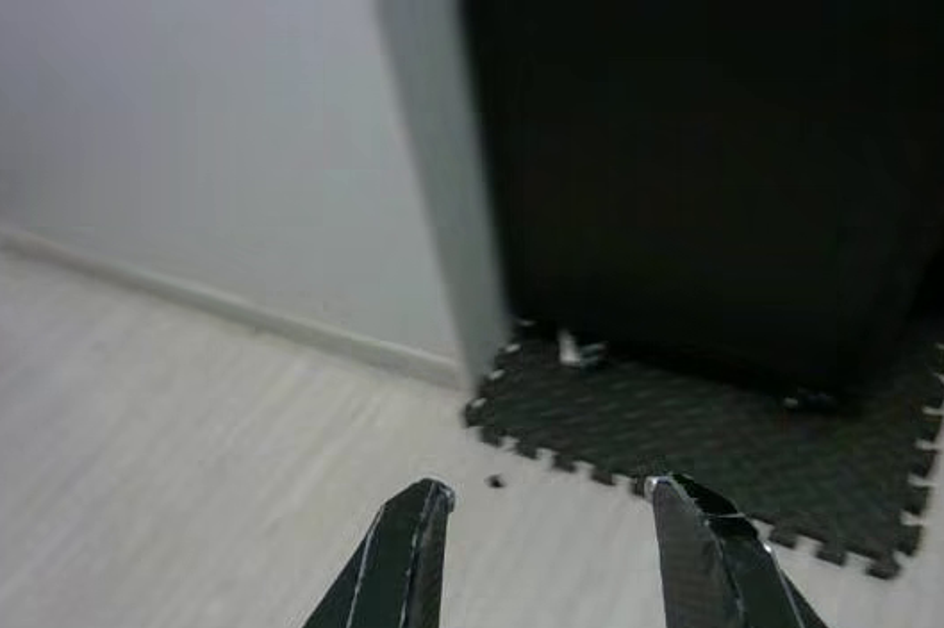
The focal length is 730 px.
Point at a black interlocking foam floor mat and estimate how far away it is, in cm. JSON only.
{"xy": [727, 436], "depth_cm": 92.3}
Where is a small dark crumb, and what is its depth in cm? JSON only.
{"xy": [495, 482], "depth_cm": 93.8}
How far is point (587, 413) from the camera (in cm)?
96.6
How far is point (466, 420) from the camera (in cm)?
98.7
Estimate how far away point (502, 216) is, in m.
0.93
